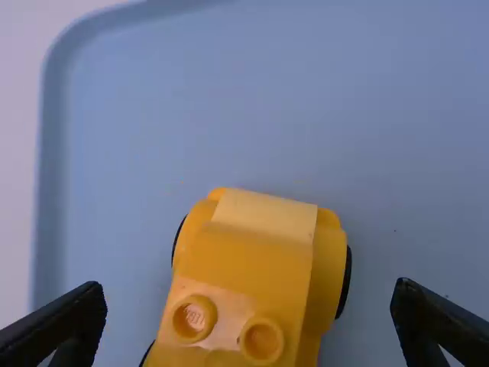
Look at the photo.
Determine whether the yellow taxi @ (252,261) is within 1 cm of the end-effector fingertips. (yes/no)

No.

